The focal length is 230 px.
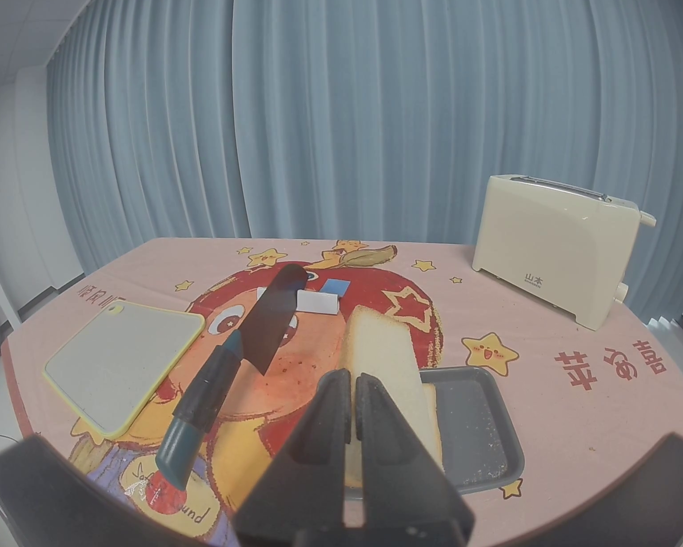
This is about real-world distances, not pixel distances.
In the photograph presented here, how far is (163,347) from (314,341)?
19.3cm

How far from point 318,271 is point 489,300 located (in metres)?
0.274

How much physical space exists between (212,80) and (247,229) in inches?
29.44

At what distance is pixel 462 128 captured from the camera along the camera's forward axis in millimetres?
703

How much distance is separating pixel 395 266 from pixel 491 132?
74.7 centimetres

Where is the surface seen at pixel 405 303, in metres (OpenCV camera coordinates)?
(0.086, 0.040, 0.303)

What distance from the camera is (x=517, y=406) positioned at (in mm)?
156

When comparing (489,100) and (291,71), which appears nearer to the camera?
(489,100)

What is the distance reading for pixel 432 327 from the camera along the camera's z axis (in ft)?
0.846

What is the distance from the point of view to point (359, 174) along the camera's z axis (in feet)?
2.894

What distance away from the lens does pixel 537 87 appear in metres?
0.522

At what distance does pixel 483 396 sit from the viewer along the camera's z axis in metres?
0.170

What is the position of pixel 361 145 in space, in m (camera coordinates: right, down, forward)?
(0.076, -0.498, 0.820)

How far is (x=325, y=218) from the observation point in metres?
1.019

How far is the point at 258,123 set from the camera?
0.860m

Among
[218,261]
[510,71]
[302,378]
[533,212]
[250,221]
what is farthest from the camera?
[250,221]

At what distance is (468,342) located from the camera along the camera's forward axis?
0.756 feet

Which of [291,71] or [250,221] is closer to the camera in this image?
[291,71]

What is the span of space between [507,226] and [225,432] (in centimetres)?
40.9

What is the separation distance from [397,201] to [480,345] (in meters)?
0.766

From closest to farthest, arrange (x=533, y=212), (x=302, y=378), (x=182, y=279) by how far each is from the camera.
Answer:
(x=302, y=378), (x=533, y=212), (x=182, y=279)

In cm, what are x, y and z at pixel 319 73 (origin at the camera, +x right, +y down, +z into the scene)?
(-9.5, -76.9, 70.5)

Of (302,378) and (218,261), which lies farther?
(218,261)
